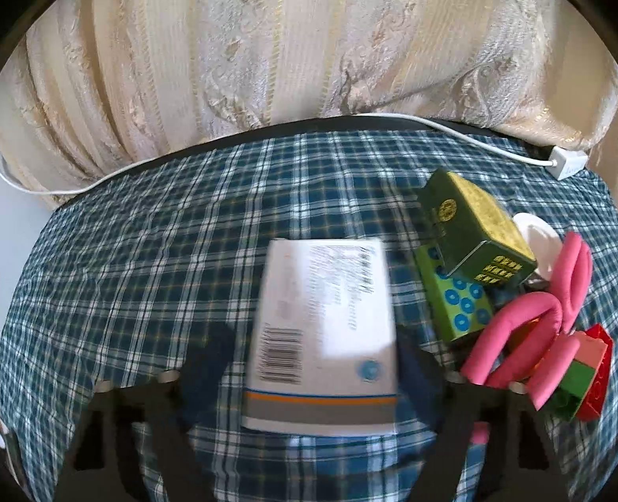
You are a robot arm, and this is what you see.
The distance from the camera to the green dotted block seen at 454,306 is 11.0 cm.
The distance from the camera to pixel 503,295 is 12.3 cm.
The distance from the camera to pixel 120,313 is 14.4 cm.
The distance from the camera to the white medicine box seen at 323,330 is 10.4 cm.
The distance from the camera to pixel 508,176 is 20.2 cm.
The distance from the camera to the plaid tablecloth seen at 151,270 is 16.7 cm.
